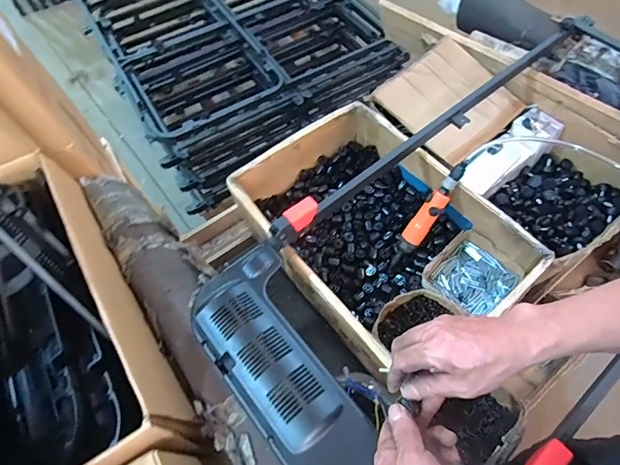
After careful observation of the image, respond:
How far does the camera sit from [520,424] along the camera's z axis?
62.1cm

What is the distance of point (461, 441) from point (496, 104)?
2.299 ft

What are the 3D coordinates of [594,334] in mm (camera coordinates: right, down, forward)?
(275, 99, 375)

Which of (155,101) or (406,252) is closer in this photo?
(406,252)

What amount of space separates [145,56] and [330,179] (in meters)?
1.25

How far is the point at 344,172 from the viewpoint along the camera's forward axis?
94.0 cm

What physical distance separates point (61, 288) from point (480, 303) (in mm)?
673

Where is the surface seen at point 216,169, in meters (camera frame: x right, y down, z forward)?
(-0.341, -0.234, 1.570)

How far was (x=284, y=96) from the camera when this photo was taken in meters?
1.51

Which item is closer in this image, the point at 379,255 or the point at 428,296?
the point at 428,296

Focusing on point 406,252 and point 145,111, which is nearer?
point 406,252

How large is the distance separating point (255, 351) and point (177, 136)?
3.431 feet

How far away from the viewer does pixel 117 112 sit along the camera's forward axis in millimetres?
2324

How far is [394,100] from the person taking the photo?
92.5 centimetres

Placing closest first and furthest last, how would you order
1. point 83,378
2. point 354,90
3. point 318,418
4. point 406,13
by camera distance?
point 318,418
point 83,378
point 406,13
point 354,90

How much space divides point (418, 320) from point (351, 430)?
0.29m

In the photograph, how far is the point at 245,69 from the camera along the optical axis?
1.94 metres

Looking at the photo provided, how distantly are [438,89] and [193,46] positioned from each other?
125.6 centimetres

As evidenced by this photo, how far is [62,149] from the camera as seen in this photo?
0.79 meters

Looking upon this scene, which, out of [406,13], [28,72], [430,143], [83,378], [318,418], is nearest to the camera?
[318,418]

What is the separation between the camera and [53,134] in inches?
30.23

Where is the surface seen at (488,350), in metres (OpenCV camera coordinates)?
(0.179, 0.118, 0.399)

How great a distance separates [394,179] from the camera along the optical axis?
885 millimetres
